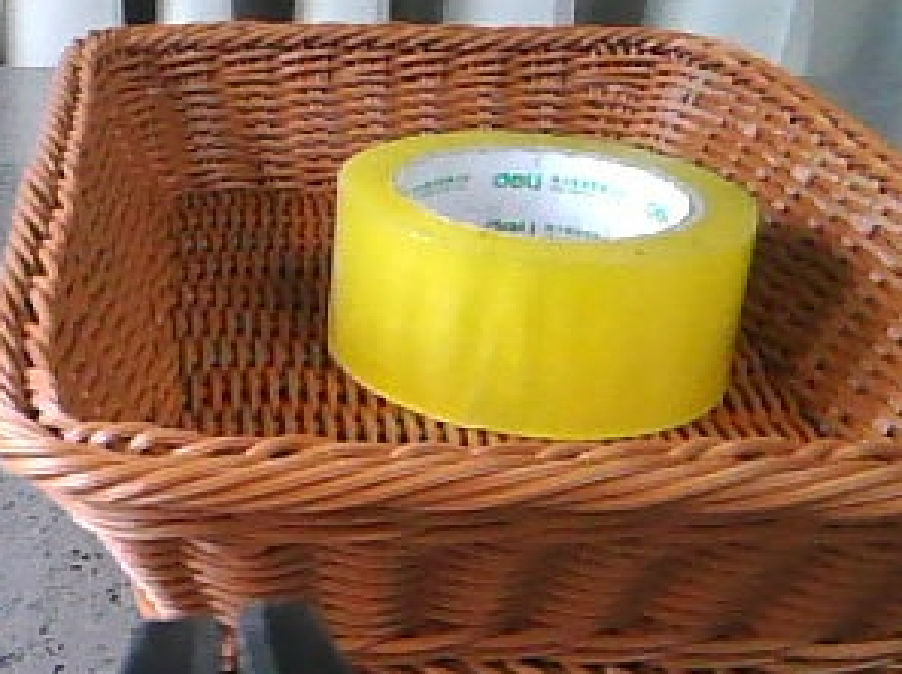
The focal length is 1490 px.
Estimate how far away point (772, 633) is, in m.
0.28
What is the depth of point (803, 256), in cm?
43.3
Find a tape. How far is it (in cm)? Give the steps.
Pixel: (529, 280)
Edges: (331, 268), (739, 302)
Span in pixels = √((739 − 331)² + (302 − 268)²) = 409 px
Real span ≈ 10.4 cm
Distance = focal length × real span ÷ span in pixels = 1490 × 10.4 ÷ 409 = 37.9 cm
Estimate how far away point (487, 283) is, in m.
0.36
